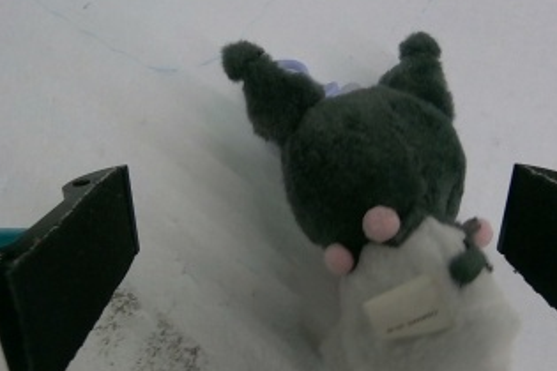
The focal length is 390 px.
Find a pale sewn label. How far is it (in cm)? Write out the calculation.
Position in the image: (409, 304)
Endpoints: (374, 329), (446, 295)
Size in the image = sqrt((446 - 374)**2 + (329 - 295)**2) = 80 px
True size ~ 2.1 cm
Depth = focal length * true size / size in the image = 390 * 2.1 / 80 = 10.2 cm
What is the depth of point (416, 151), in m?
0.116
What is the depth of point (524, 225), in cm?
8.6
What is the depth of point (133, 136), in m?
0.167
